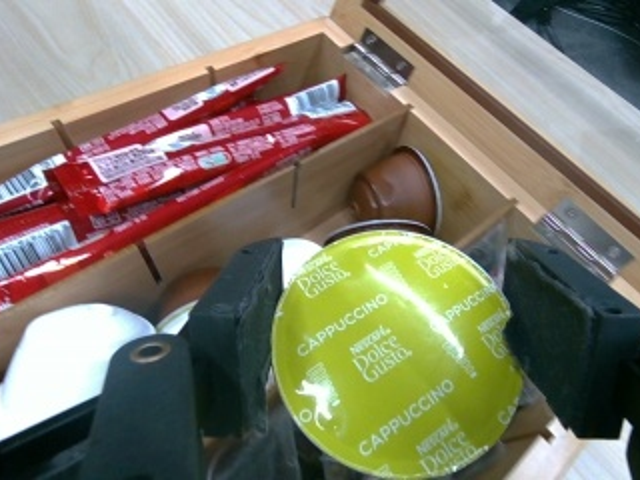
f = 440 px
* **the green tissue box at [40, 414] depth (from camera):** Not in this picture
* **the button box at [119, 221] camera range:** Can't see any button box
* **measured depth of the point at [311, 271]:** 86 mm
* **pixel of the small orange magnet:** Not in view
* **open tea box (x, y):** [233, 215]
